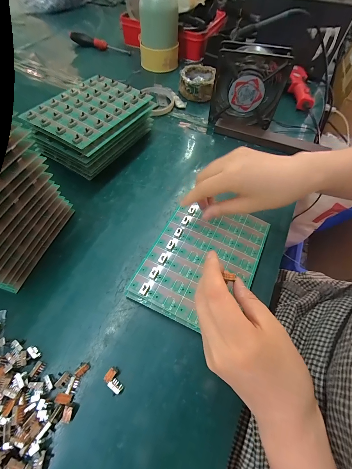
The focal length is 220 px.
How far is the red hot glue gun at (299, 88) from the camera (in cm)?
50.0
